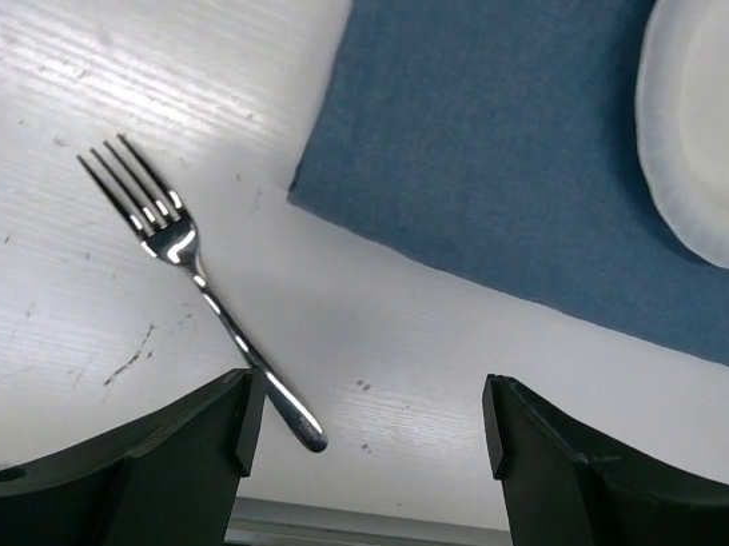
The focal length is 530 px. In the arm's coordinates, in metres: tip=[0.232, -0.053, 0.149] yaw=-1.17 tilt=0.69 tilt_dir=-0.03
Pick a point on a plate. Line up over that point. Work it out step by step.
Plate: pixel (728, 76)
Spot straight below the gripper: (295, 290)
Gap right in the picture ≈ 0.256 m
Gap up in the picture ≈ 0.119 m
Picture right, in the arm's axes = (cos(yaw), sin(yaw)) = (cos(-1.17), sin(-1.17)) = (0.390, -0.921)
Picture up, in the arm's axes = (-sin(yaw), cos(yaw)) = (0.921, 0.390)
Move = gap right × picture right + gap up × picture up = 0.256 × (0.390, -0.921) + 0.119 × (0.921, 0.390) = (0.209, -0.189) m
Target = tip + move = (0.232, -0.053) + (0.209, -0.189) = (0.441, -0.242) m
Length of the move = √(0.209² + (-0.189)²) = 0.282 m
Lined up before the move (within 0.02 m)? 0.282 ≥ 0.02, so no
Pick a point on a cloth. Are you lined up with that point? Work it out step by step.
Cloth: pixel (473, 147)
Spot straight below the gripper: (295, 290)
Gap right in the picture ≈ 0.094 m
Gap up in the picture ≈ 0.074 m
Picture right, in the arm's axes = (cos(yaw), sin(yaw)) = (cos(-1.17), sin(-1.17)) = (0.390, -0.921)
Picture up, in the arm's axes = (-sin(yaw), cos(yaw)) = (0.921, 0.390)
Move = gap right × picture right + gap up × picture up = 0.094 × (0.390, -0.921) + 0.074 × (0.921, 0.390) = (0.105, -0.058) m
Target = tip + move = (0.232, -0.053) + (0.105, -0.058) = (0.337, -0.111) m
Length of the move = √(0.105² + (-0.058)²) = 0.120 m
Lined up (within 0.02 m)? 0.120 ≥ 0.02, so no
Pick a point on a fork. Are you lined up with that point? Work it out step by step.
Fork: pixel (158, 216)
Spot straight below the gripper: (295, 290)
Gap right in the picture ≈ -0.063 m
Gap up in the picture ≈ 0.039 m
Picture right, in the arm's axes = (cos(yaw), sin(yaw)) = (cos(-1.17), sin(-1.17)) = (0.390, -0.921)
Picture up, in the arm's axes = (-sin(yaw), cos(yaw)) = (0.921, 0.390)
Move = gap right × picture right + gap up × picture up = -0.063 × (0.390, -0.921) + 0.039 × (0.921, 0.390) = (0.011, 0.073) m
Target = tip + move = (0.232, -0.053) + (0.011, 0.073) = (0.243, 0.020) m
Length of the move = √(0.011² + 0.073²) = 0.074 m
Lined up (within 0.02 m)? 0.074 ≥ 0.02, so no
